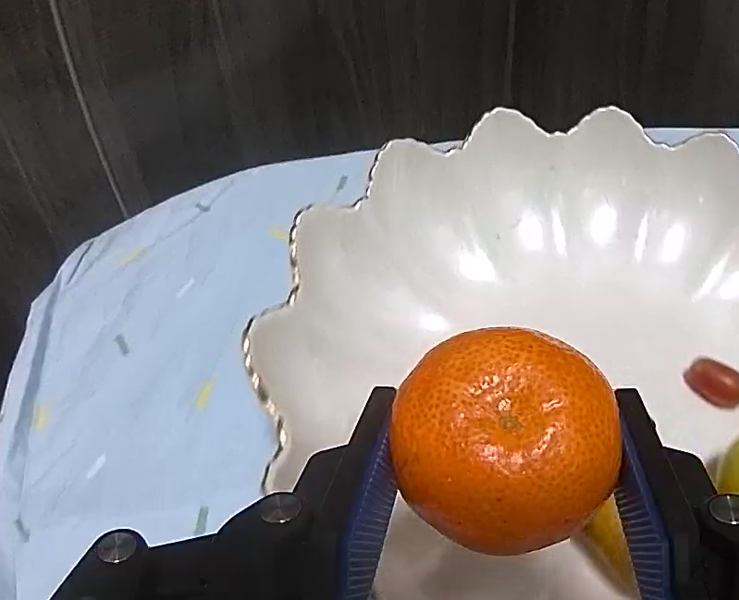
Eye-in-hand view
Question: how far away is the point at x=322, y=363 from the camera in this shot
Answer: 22.3 cm

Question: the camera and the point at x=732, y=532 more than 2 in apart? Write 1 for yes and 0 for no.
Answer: 1

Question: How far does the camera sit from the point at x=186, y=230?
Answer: 34.9 cm

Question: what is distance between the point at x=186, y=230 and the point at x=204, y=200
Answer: 3.1 cm

